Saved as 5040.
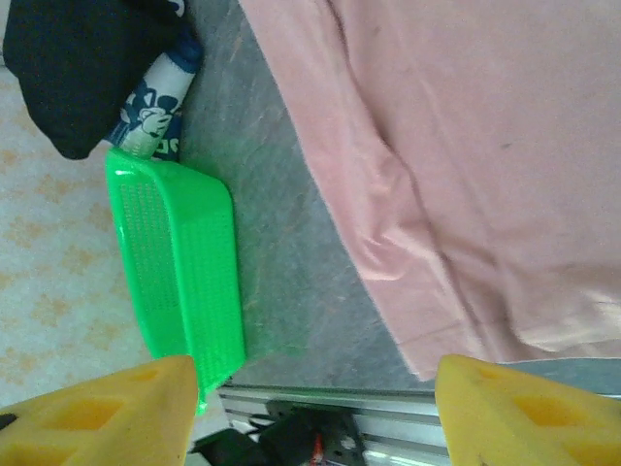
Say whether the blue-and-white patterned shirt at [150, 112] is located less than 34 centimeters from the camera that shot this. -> nope
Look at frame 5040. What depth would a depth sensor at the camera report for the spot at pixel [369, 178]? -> 30.8 centimeters
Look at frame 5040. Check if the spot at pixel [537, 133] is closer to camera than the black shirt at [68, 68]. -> yep
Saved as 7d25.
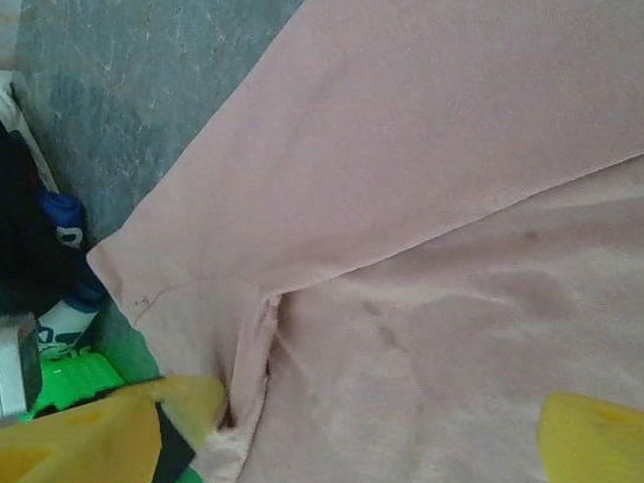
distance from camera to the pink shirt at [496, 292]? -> 17.0 centimeters
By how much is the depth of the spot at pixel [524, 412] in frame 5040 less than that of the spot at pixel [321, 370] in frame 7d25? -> 19.4 centimeters
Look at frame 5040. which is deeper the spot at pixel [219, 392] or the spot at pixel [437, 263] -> the spot at pixel [219, 392]
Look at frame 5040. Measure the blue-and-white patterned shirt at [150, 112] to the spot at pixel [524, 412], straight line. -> 52.9 centimeters
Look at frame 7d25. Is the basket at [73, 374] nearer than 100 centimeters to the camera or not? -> yep
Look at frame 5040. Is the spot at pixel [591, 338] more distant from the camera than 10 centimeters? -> yep
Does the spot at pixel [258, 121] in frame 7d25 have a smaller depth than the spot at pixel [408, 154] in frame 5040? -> yep
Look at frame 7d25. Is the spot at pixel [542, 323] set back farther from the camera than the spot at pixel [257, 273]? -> nope
